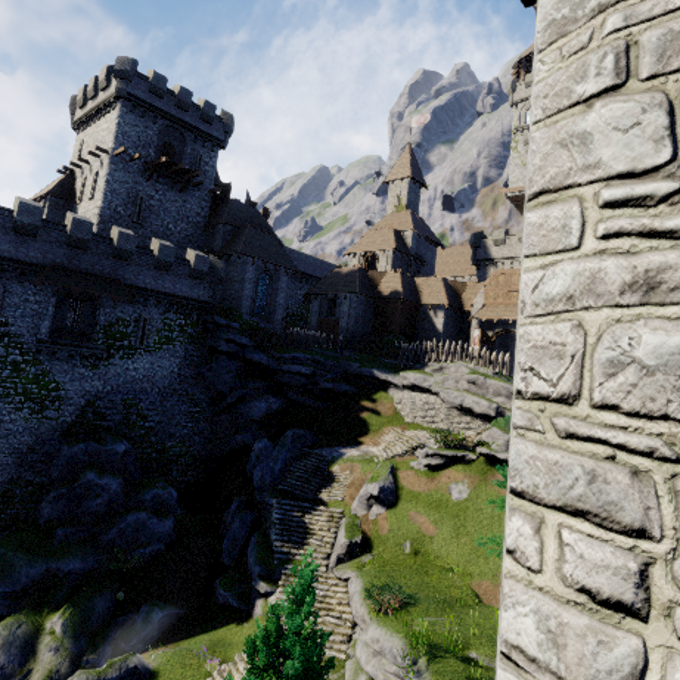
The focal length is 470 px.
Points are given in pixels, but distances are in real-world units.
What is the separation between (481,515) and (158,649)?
17.2 metres

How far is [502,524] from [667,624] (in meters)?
24.9

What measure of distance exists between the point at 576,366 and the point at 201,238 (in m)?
42.9

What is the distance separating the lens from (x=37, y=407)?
27511mm

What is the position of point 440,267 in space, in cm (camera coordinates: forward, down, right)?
(7226, -1127, 1476)

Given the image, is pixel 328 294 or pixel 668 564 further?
pixel 328 294

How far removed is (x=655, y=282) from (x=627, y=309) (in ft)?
0.49

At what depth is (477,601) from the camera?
20845mm

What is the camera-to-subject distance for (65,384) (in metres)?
28.6

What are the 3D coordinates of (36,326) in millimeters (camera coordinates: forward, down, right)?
(27028, -856, -18511)

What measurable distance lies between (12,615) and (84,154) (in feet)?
114

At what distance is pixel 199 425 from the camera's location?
1405 inches

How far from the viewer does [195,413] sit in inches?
1397

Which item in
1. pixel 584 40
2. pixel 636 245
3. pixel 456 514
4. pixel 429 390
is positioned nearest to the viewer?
pixel 636 245

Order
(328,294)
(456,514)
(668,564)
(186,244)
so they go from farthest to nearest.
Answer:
(328,294) > (186,244) > (456,514) > (668,564)

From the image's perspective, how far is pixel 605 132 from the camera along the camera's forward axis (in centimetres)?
229

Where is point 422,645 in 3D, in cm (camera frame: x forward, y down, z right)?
(1647, 966, 252)

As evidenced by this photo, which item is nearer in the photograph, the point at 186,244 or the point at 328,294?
the point at 186,244

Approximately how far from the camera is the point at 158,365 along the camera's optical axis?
33448 mm

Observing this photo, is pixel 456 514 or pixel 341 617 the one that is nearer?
pixel 341 617

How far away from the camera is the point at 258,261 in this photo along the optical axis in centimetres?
3988

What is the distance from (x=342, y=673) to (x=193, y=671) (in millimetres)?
6327

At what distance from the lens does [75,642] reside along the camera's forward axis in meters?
22.4
